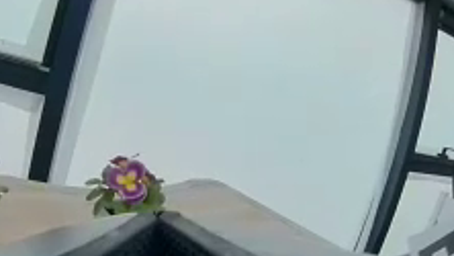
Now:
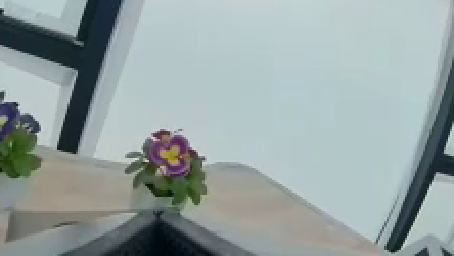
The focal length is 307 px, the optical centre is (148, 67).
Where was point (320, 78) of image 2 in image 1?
[285, 89]
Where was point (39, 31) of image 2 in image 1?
[5, 59]
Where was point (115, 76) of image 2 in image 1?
[83, 101]
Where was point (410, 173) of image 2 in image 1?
[383, 174]
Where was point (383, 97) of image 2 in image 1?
[349, 102]
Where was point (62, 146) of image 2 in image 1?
[32, 174]
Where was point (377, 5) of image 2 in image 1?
[337, 14]
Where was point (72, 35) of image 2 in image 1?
[38, 61]
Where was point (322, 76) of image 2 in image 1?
[287, 87]
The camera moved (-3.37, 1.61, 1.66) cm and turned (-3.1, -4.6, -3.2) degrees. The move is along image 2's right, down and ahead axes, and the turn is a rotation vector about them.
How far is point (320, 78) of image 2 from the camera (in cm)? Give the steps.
In image 1: (285, 89)
Lens distortion: too large to triangulate
Estimated depth ≈ 117.0 cm
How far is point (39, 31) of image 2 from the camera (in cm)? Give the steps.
In image 1: (5, 59)
Lens distortion: too large to triangulate
Estimated depth ≈ 108.5 cm
